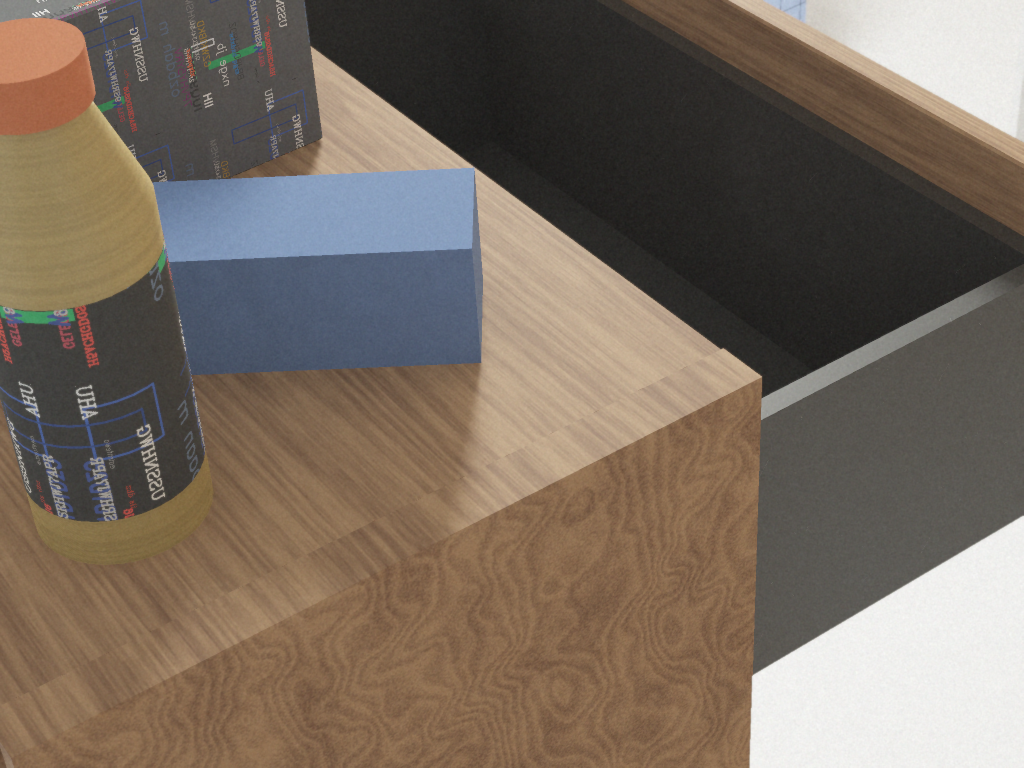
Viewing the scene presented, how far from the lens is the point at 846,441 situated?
64.1 centimetres

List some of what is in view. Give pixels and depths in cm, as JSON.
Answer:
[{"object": "block", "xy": [326, 270], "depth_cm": 54.4}]

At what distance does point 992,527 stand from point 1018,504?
0.014 metres

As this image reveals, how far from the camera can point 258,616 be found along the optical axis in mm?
488

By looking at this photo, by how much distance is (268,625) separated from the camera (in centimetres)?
48.5

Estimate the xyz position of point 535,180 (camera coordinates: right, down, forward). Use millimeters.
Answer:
(11, -96, 928)

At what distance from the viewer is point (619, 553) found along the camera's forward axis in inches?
21.78

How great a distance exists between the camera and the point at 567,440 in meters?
0.534

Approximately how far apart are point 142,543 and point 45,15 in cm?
17.6

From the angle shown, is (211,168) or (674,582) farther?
(211,168)

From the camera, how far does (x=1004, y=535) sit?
2554mm

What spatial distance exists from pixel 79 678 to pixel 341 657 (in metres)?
0.068

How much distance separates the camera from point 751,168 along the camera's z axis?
0.784m

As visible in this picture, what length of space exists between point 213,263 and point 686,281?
35.3 centimetres

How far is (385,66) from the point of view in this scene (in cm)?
89.6

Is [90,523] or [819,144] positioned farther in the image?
[819,144]

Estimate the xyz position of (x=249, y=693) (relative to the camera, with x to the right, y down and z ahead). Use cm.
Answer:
(-6.6, 7.7, 49.2)

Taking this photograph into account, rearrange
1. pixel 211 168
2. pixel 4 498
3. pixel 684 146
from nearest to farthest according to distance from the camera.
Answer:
pixel 4 498 < pixel 211 168 < pixel 684 146
